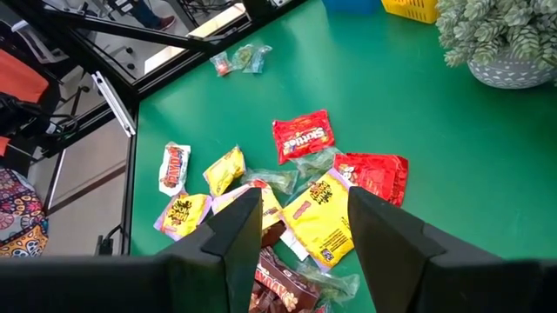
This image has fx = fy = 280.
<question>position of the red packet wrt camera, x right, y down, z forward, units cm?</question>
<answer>(3.4, -3.0, 39.3)</answer>
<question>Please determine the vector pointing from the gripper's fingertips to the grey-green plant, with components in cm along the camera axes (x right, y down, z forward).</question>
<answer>(19.9, -13.1, 15.6)</answer>
